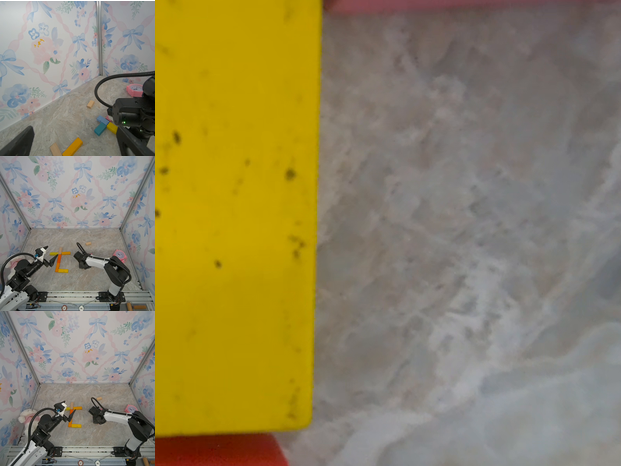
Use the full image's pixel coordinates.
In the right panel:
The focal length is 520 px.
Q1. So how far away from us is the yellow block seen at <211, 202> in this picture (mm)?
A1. 73

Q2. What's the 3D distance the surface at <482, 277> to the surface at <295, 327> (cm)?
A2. 4.2

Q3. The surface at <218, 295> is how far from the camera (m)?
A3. 0.073

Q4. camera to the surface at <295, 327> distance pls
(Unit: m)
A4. 0.078

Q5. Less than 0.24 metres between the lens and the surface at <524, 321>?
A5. Yes.

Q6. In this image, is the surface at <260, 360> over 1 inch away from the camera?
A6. Yes.

